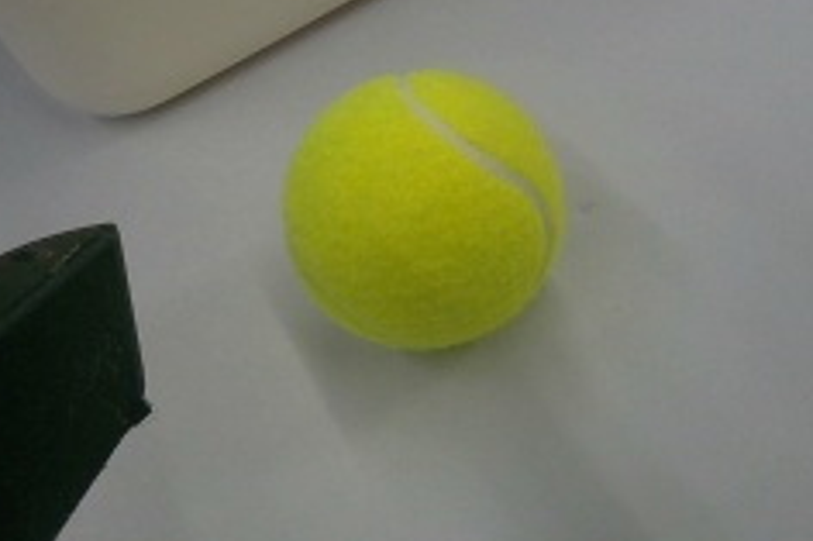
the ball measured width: 6.3 centimetres
